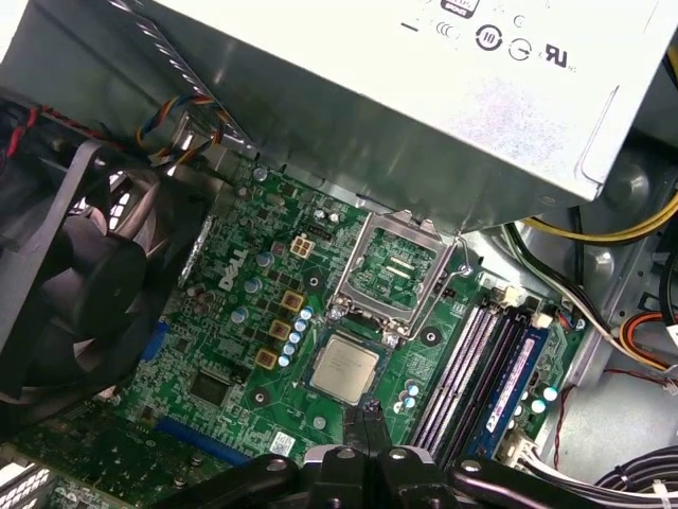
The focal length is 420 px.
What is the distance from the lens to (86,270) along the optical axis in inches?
5.36

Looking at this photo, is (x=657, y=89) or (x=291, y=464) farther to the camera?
(x=657, y=89)

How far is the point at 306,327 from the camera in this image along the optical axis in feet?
0.80

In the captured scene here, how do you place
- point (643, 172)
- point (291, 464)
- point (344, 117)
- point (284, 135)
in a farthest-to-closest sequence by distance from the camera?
point (643, 172), point (284, 135), point (344, 117), point (291, 464)

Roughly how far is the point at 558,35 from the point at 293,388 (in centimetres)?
21.1

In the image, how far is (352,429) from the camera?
13.3 cm

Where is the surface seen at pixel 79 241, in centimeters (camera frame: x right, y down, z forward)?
(-8.7, -0.6, 14.0)

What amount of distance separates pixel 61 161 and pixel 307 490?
0.10 meters

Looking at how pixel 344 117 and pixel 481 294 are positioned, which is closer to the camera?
pixel 344 117

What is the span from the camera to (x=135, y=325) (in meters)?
0.19

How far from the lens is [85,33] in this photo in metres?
0.13

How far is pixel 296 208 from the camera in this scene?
0.25 metres

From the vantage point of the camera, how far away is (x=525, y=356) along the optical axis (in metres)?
0.22

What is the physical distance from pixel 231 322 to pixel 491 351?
15.1 centimetres

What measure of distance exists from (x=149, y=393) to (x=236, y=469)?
0.18 metres

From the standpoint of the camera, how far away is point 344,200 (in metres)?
0.25

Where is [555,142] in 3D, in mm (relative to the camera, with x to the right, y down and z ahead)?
(54, -29, 103)
